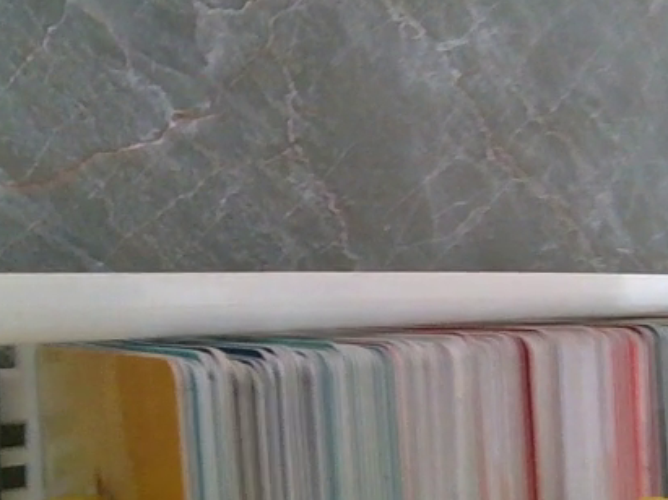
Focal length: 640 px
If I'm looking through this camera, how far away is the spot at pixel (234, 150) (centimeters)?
13.8 centimeters
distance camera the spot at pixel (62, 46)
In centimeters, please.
12.5 centimeters
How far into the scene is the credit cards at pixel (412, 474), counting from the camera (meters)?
0.086 meters
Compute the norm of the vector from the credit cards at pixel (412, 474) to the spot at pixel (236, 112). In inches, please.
3.4 inches
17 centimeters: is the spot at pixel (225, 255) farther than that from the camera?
no
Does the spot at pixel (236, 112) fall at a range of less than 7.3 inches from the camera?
yes
